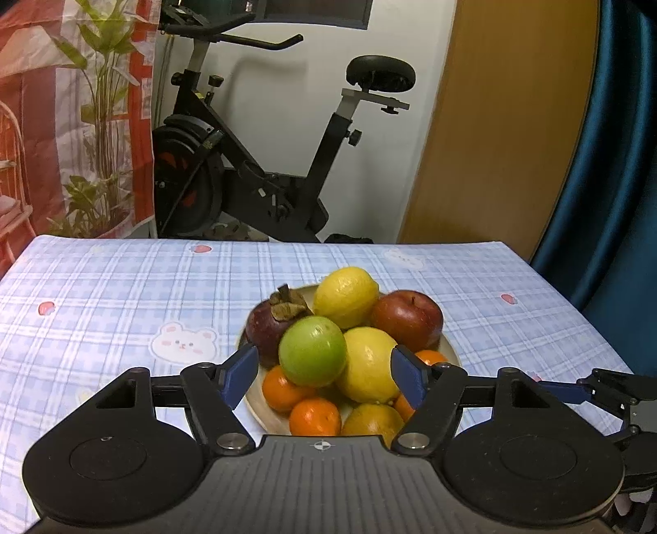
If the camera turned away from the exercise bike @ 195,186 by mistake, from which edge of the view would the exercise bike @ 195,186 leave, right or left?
left

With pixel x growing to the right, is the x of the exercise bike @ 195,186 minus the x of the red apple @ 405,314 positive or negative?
negative

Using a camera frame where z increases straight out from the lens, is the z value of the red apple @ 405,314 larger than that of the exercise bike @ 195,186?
no

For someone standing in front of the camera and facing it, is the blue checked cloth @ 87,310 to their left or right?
right

